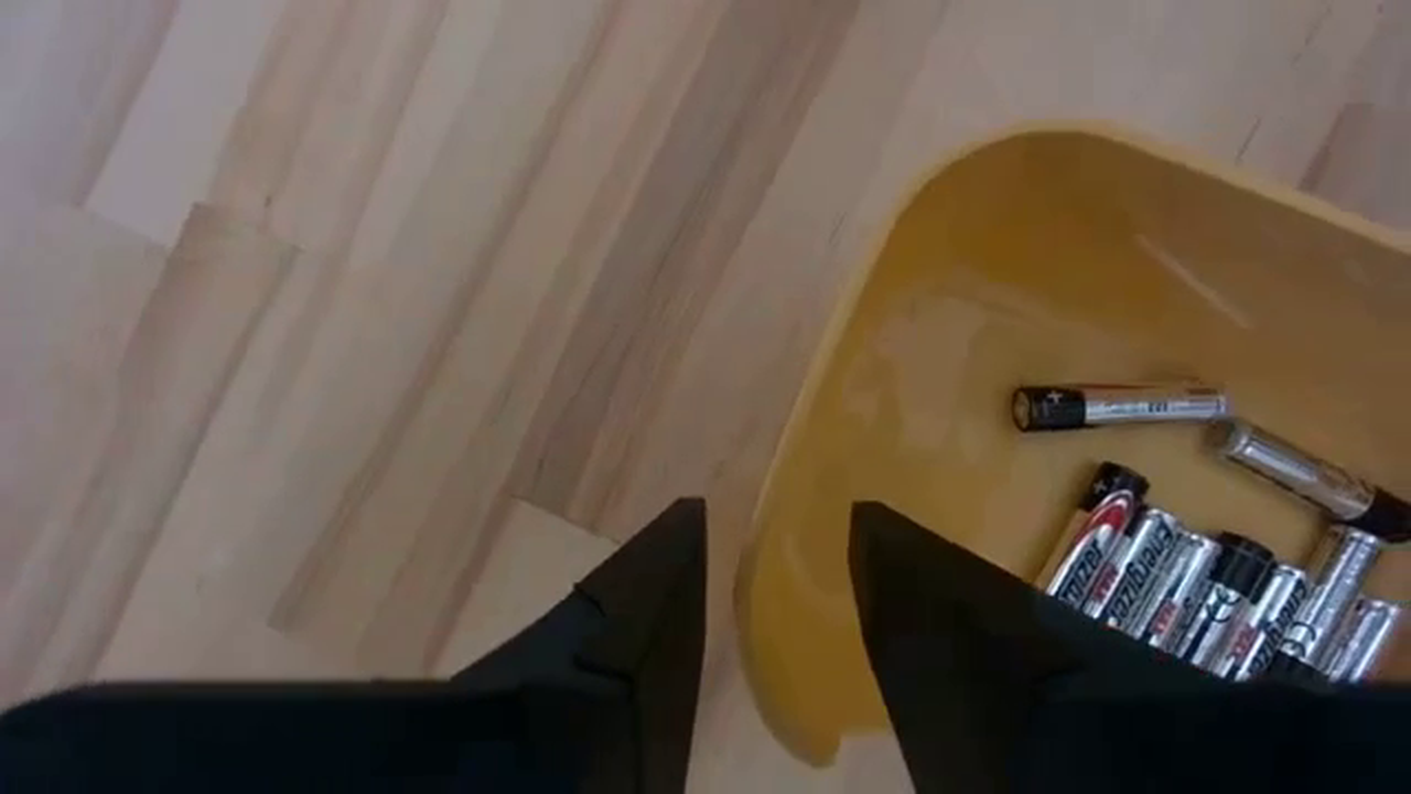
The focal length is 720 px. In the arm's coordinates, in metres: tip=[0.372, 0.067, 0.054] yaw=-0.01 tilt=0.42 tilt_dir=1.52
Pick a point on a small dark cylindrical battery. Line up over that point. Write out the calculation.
Small dark cylindrical battery: pixel (1242, 570)
Spot straight below the gripper: (752, 504)
Gap right in the picture ~ 0.106 m
Gap up in the picture ~ -0.014 m
Picture right, in the arm's axes = (cos(yaw), sin(yaw)) = (cos(-0.01), sin(-0.01)) = (1.000, -0.010)
Picture up, in the arm's axes = (-sin(yaw), cos(yaw)) = (0.010, 1.000)
Move = gap right * picture right + gap up * picture up = 0.106 * (1.000, -0.010) + (-0.014) * (0.010, 1.000) = (0.106, -0.015) m
Target = tip + move = (0.372, 0.067) + (0.106, -0.015) = (0.478, 0.052) m
Length of the move = sqrt(0.106**2 + (-0.015)**2) = 0.107 m
Lined up before moving (within 0.02 m)? 0.107 >= 0.02, so no
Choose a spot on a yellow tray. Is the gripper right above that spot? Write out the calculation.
Yellow tray: pixel (1094, 261)
Spot straight below the gripper: (752, 504)
Gap right in the picture ~ 0.071 m
Gap up in the picture ~ 0.052 m
Picture right, in the arm's axes = (cos(yaw), sin(yaw)) = (cos(-0.01), sin(-0.01)) = (1.000, -0.010)
Picture up, in the arm's axes = (-sin(yaw), cos(yaw)) = (0.010, 1.000)
Move = gap right * picture right + gap up * picture up = 0.071 * (1.000, -0.010) + 0.052 * (0.010, 1.000) = (0.072, 0.051) m
Target = tip + move = (0.372, 0.067) + (0.072, 0.051) = (0.444, 0.118) m
Length of the move = sqrt(0.072**2 + 0.051**2) = 0.088 m
Lined up (within 0.02 m)? 0.088 >= 0.02, so no
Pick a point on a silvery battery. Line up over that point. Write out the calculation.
Silvery battery: pixel (1370, 627)
Spot straight below the gripper: (752, 504)
Gap right in the picture ~ 0.134 m
Gap up in the picture ~ -0.027 m
Picture right, in the arm's axes = (cos(yaw), sin(yaw)) = (cos(-0.01), sin(-0.01)) = (1.000, -0.010)
Picture up, in the arm's axes = (-sin(yaw), cos(yaw)) = (0.010, 1.000)
Move = gap right * picture right + gap up * picture up = 0.134 * (1.000, -0.010) + (-0.027) * (0.010, 1.000) = (0.134, -0.028) m
Target = tip + move = (0.372, 0.067) + (0.134, -0.028) = (0.506, 0.039) m
Length of the move = sqrt(0.134**2 + (-0.028)**2) = 0.137 m
Lined up before moving (within 0.02 m)? 0.137 >= 0.02, so no
